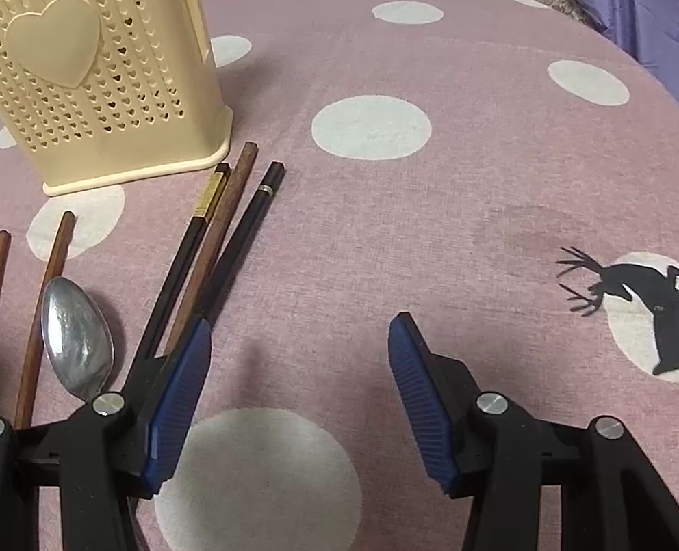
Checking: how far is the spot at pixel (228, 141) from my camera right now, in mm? 234 mm
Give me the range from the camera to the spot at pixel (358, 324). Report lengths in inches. 6.5 in
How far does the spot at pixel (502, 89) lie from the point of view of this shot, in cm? 25.4 cm
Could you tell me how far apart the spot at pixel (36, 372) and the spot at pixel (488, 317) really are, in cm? 19.7 cm
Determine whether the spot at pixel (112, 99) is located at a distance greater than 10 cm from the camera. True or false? True
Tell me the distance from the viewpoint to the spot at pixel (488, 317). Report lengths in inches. 6.3 in
